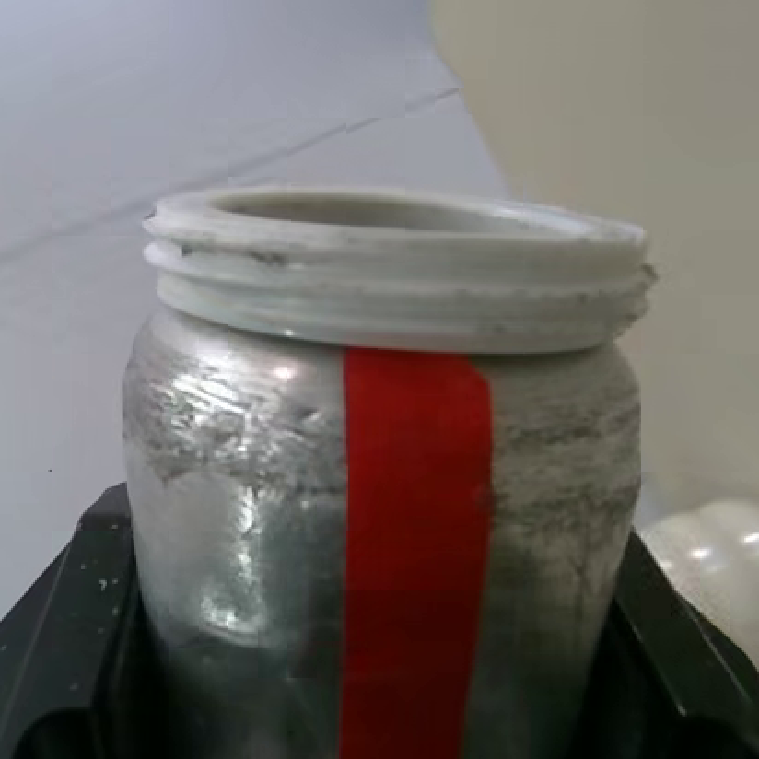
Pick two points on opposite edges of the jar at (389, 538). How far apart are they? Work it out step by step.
Real size ≈ 4.2 cm
Edge pixels: (136, 534), (626, 543)
Size in the image = √((626 - 136)² + (543 - 534)²) = 490 px
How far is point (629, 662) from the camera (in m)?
0.060
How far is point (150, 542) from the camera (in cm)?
6.1
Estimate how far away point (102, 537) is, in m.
0.070
